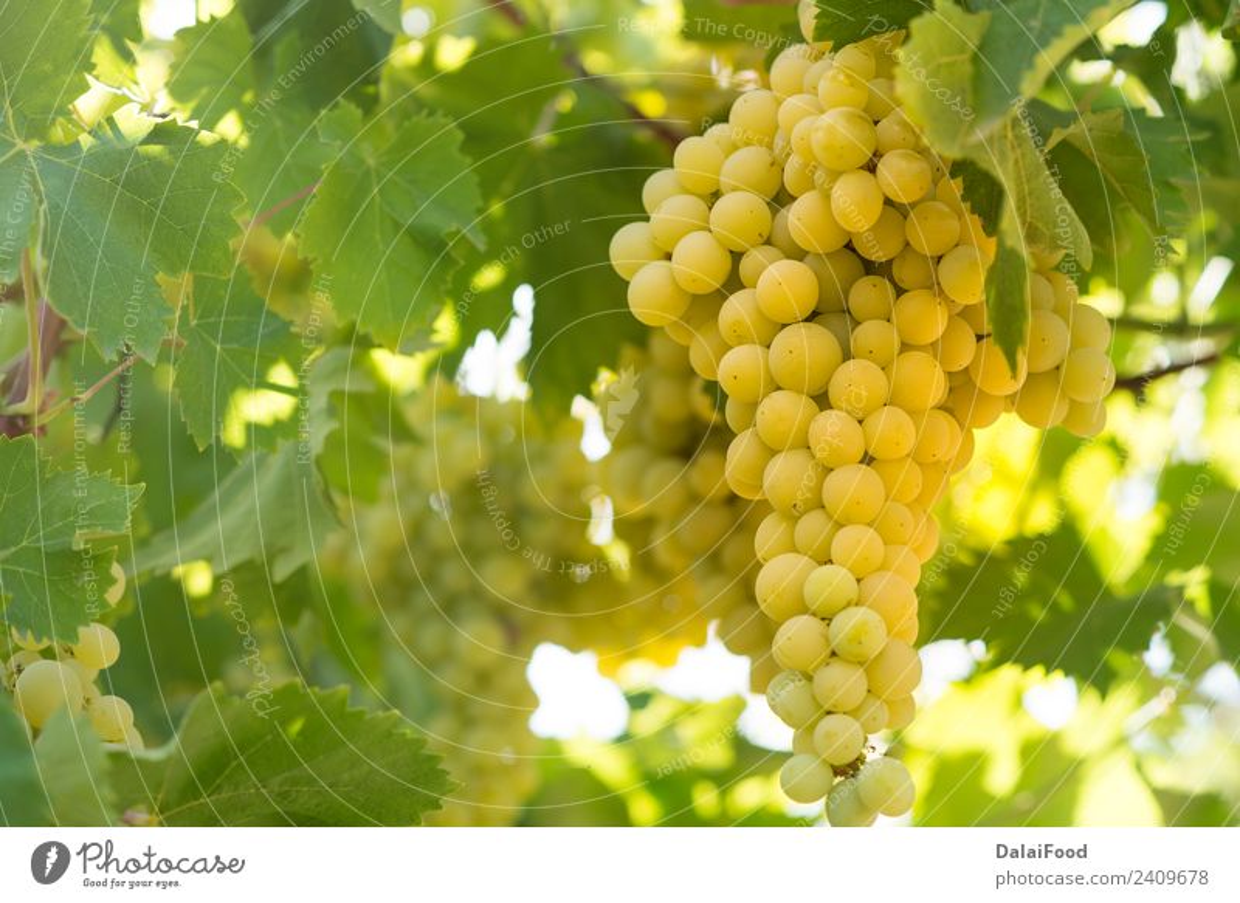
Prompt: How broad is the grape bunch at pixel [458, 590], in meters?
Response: Approximately 0.103 m.

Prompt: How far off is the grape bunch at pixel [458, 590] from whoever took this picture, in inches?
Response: I'd estimate 36.0 in.

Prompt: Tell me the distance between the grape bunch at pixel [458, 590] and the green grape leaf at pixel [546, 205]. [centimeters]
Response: 17.8 cm or so.

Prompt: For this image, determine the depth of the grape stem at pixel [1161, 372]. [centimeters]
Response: That's 83.0 cm.

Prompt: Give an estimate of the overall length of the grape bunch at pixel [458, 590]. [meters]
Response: It's about 0.195 m long.

